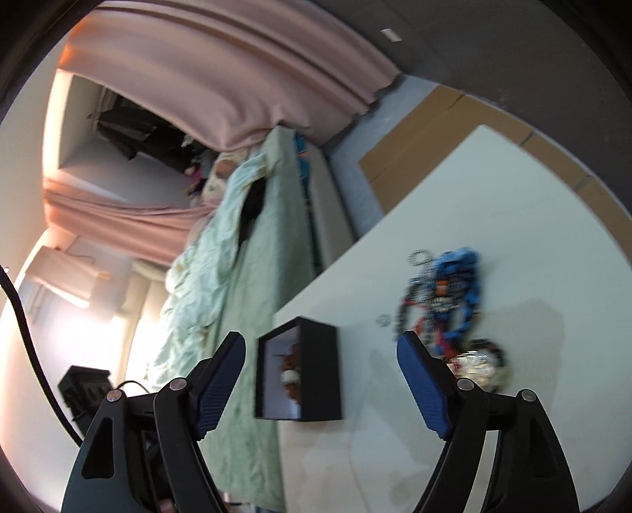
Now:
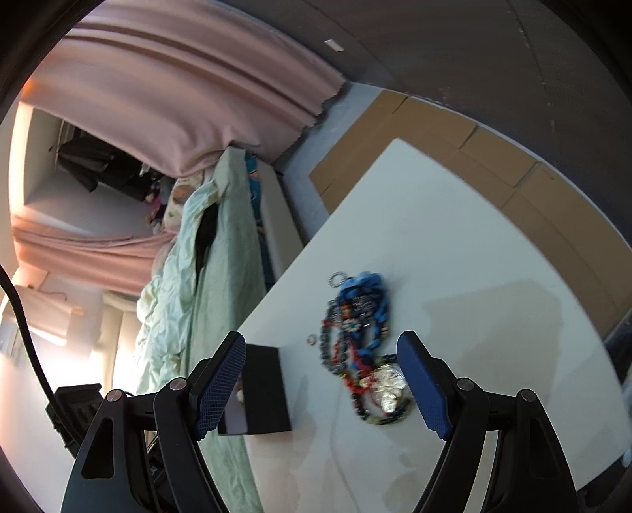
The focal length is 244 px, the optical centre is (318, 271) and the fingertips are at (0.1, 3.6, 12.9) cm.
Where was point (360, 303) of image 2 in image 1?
[454, 282]
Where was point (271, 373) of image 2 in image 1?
[327, 354]
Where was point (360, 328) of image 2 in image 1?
[449, 309]
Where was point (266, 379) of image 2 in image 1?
[323, 360]
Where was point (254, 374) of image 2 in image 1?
[310, 353]
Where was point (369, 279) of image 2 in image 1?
[468, 256]
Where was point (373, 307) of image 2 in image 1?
[464, 288]
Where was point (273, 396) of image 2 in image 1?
[329, 379]
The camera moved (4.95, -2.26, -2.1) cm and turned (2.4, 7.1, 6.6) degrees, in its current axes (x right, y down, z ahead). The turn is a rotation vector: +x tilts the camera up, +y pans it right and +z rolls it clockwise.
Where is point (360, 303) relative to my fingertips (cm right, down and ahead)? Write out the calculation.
Same point in image 1: (454, 282)
Lens distortion: too large to triangulate
Depth by eye: about 19.7 cm
Right of the camera = (x - centre x) * depth / focal length = (360 - 318) * 19.7 / 244 = 3.4 cm
Down from the camera = (y - centre y) * depth / focal length = (303 - 271) * 19.7 / 244 = 2.6 cm
Offset = (right, down, depth) - fingertips = (3.4, 2.6, 19.7) - (0.1, 3.6, 12.9) = (3.3, -1.0, 6.8) cm
Between the fingers? no
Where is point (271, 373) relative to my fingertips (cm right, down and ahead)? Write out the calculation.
Same point in image 1: (327, 354)
Lens distortion: too large to triangulate
Depth by eye: about 27.9 cm
Right of the camera: about -5.9 cm
Down from the camera: about 12.6 cm
Offset = (right, down, depth) - fingertips = (-5.9, 12.6, 27.9) - (0.1, 3.6, 12.9) = (-6.0, 9.0, 15.0) cm
Between the fingers? no
